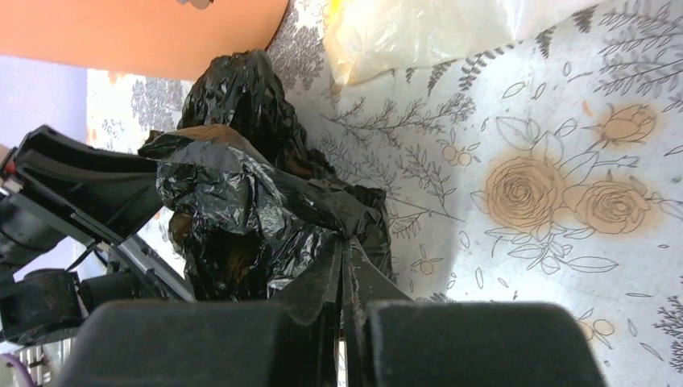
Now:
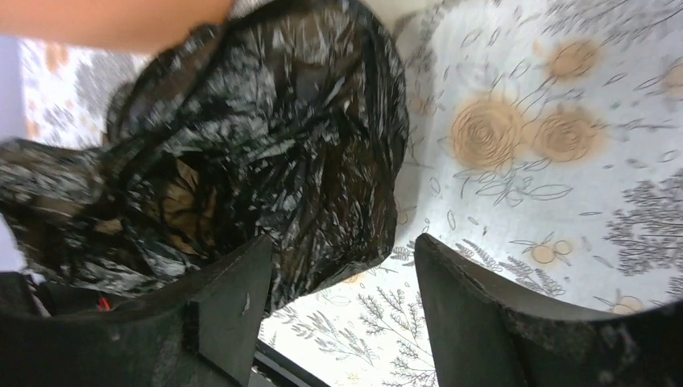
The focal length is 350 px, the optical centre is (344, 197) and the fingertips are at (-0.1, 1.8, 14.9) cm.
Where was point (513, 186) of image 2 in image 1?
[550, 252]
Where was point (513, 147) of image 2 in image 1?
[553, 211]
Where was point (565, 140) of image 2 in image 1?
[613, 210]
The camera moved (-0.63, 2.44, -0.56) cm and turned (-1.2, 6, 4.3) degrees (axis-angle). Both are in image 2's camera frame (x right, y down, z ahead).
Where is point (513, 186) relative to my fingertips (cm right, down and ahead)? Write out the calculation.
In image 1: (550, 252)
Lens distortion: small
Corrected for the turn = (550, 252) rotated by (1.2, -6, -4.3) degrees = (506, 228)
Parallax in y = 228 − 186 = 42 px
Pixels from centre = 228 − 197 = 31 px
Depth = (focal length × move down − pixels from centre × move ahead) ÷ parallax = (350 × 2.44 − 31 × (-0.56)) ÷ 42 = (854 − (-17.36)) ÷ 42 = 871.36 ÷ 42 = 20.7 cm
Right of the camera = (x − centre x) × depth ÷ focal length = (513 − 344) × 20.7 ÷ 350 = 10.0 cm
Down from the camera = (y − centre y) × depth ÷ focal length = (186 − 197) × 20.7 ÷ 350 = -0.7 cm
From the fingertips = (right, down, depth) − fingertips = (10.0, -0.7, 20.7) − (-0.1, 1.8, 14.9) = (10.1, -2.5, 5.8) cm
Between the fingers? no
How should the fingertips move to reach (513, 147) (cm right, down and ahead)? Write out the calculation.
In image 1: (553, 211)
Lens distortion: small
Corrected for the turn = (553, 211) rotated by (1.2, -6, -4.3) degrees = (506, 190)
Parallax in y = 190 − 147 = 43 px
Pixels from centre = 190 − 197 = -7 px
Depth = (focal length × move down − pixels from centre × move ahead) ÷ parallax = (350 × 2.44 − (-7) × (-0.56)) ÷ 43 = (854 − 3.92) ÷ 43 = 850.08 ÷ 43 = 19.8 cm
Right of the camera = (x − centre x) × depth ÷ focal length = (513 − 344) × 19.8 ÷ 350 = 9.6 cm
Down from the camera = (y − centre y) × depth ÷ focal length = (147 − 197) × 19.8 ÷ 350 = -2.8 cm
From the fingertips = (right, down, depth) − fingertips = (9.6, -2.8, 19.8) − (-0.1, 1.8, 14.9) = (9.7, -4.6, 4.9) cm
Between the fingers? no
